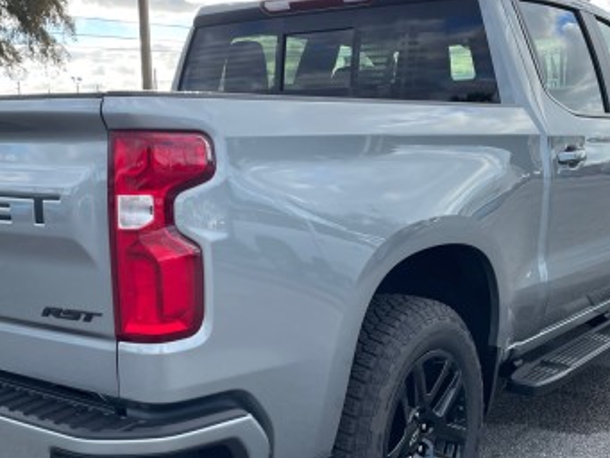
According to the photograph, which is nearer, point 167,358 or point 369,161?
point 167,358

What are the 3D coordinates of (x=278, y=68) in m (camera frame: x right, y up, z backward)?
(-0.12, 0.71, -3.99)

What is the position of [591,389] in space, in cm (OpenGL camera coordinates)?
(145, -82, -456)

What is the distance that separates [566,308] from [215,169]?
2221mm

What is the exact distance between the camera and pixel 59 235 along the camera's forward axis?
6.60 ft

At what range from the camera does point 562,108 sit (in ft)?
11.8

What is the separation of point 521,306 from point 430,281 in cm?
44

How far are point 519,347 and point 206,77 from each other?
196 cm

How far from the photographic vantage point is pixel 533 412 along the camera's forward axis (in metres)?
4.21

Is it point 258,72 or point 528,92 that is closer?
point 528,92

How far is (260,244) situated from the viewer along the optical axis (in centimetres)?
210

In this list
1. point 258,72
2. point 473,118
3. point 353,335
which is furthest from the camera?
point 258,72

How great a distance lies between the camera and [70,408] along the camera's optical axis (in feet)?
6.78

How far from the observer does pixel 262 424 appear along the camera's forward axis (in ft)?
7.07

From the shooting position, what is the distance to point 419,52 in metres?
3.56

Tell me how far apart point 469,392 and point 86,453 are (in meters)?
1.44

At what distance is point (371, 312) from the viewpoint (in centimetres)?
262

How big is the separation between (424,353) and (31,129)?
4.32 feet

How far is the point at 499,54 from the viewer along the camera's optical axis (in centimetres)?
339

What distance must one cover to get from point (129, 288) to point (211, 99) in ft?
1.59

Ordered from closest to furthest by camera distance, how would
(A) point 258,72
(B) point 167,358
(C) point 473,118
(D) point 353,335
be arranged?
1. (B) point 167,358
2. (D) point 353,335
3. (C) point 473,118
4. (A) point 258,72

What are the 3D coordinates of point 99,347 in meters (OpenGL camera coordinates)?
(-0.47, -0.27, -2.00)

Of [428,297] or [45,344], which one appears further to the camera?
[428,297]
